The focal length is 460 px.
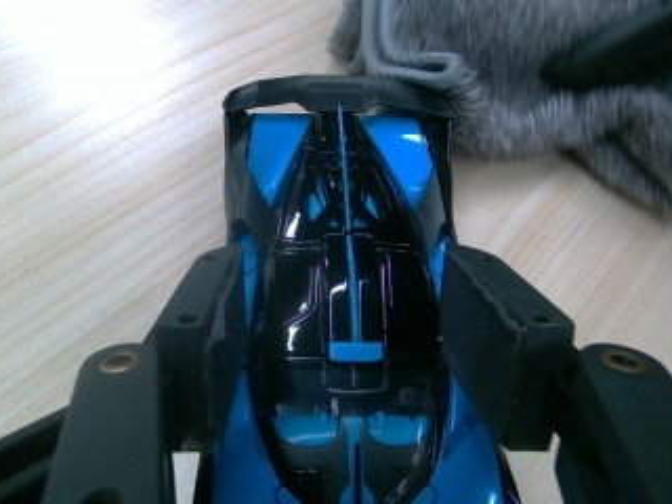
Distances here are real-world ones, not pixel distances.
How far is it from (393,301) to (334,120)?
57mm

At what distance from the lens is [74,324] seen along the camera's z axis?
0.126 meters

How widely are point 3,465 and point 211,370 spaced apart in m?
0.029

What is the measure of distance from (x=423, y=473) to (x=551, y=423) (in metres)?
0.024

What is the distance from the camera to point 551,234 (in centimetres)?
16.3

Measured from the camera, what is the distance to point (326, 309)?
3.51 inches

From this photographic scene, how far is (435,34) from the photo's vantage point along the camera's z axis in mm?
157

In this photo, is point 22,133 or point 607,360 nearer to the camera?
point 607,360

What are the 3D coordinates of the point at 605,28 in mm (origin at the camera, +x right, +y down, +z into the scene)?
(88, -73, 155)

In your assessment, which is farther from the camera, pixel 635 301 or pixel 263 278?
pixel 635 301

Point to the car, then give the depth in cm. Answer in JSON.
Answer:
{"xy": [343, 305], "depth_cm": 8.9}

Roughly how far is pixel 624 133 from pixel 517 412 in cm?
13.8

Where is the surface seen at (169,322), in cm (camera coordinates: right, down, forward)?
(-2.6, 1.1, 6.9)

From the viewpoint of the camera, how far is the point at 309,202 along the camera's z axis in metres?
0.104

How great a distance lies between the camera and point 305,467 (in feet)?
0.268

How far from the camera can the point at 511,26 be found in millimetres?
156

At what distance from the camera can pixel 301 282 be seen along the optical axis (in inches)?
3.64

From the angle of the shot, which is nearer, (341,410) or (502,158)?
(341,410)
